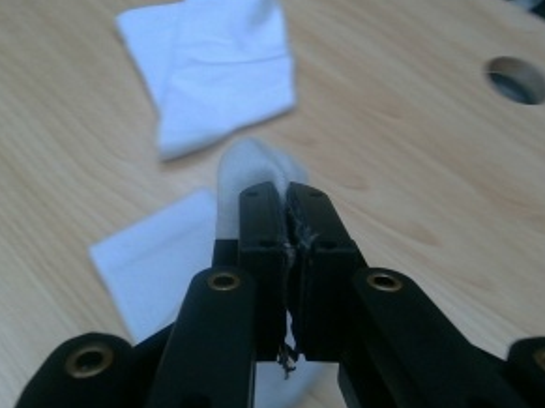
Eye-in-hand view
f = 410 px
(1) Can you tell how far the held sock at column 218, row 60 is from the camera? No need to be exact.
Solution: The held sock at column 218, row 60 sits about 27 cm away.
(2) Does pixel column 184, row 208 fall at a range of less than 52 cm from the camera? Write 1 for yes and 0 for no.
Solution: 1
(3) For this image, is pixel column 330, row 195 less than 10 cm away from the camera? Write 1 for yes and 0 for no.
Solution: 0
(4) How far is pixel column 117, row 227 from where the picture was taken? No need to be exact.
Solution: Pixel column 117, row 227 sits about 21 cm away.
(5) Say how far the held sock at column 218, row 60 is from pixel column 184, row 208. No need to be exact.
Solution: Roughly 11 cm.
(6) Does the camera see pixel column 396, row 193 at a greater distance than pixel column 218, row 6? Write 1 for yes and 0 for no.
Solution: 0
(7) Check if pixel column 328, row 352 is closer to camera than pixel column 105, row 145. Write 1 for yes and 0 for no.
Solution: 1
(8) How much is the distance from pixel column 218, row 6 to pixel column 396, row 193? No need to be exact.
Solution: About 18 cm.
